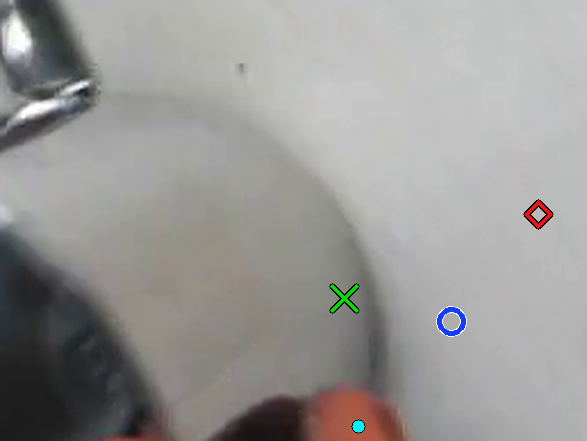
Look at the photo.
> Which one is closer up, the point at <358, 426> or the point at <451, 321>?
the point at <358, 426>
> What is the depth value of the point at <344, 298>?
about 6.3in
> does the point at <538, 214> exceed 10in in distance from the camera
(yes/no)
no
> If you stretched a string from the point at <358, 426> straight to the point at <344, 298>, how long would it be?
about 2.1in
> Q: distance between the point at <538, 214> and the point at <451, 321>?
about 0.8in
